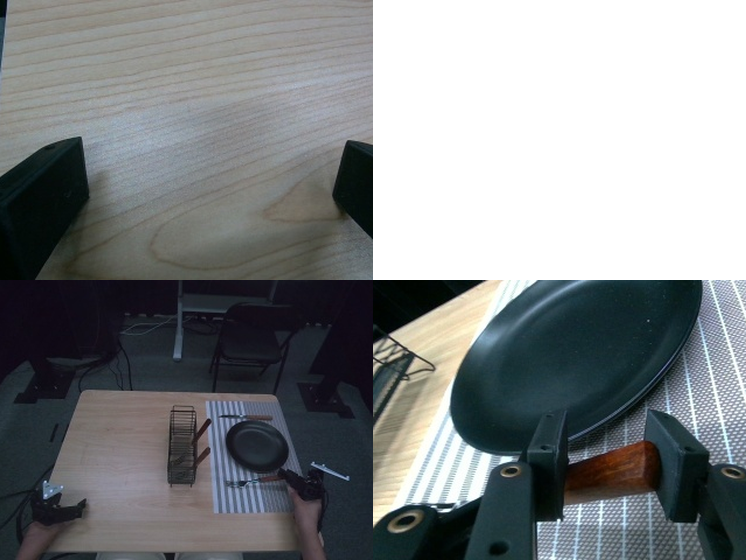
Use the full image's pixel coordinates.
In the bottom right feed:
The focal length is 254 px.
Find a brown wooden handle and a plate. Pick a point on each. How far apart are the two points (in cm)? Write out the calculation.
Brown wooden handle: at (608, 469), depth ≈ 8.7 cm
Plate: at (568, 355), depth ≈ 20.4 cm
Gap in the image plane ≈ 7.2 cm
Depth gap = 20.4 − 8.7 = 11.7 cm
Total distance = √(gap in the image plane² + depth gap²) = √(7.2² + 11.7²) = 13.7 cm
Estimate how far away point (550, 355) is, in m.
0.21
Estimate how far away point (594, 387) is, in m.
0.17
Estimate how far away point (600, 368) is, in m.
0.18
